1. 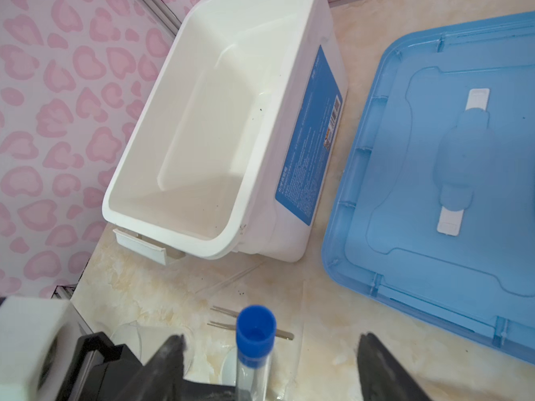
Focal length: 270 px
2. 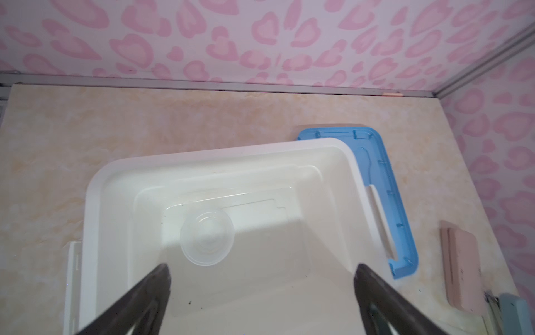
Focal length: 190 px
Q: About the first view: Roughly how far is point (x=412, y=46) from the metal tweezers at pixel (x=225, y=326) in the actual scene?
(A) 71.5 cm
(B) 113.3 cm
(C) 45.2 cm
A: C
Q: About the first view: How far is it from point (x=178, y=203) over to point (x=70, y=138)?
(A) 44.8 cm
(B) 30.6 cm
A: A
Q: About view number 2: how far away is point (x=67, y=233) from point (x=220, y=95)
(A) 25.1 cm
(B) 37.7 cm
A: B
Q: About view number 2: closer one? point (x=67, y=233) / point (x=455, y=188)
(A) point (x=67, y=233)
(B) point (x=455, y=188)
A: A
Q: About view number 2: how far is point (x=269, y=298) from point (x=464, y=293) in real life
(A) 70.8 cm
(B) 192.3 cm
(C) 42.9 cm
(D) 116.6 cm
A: C
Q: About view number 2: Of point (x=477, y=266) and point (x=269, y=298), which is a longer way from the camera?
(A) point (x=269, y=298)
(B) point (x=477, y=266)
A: B
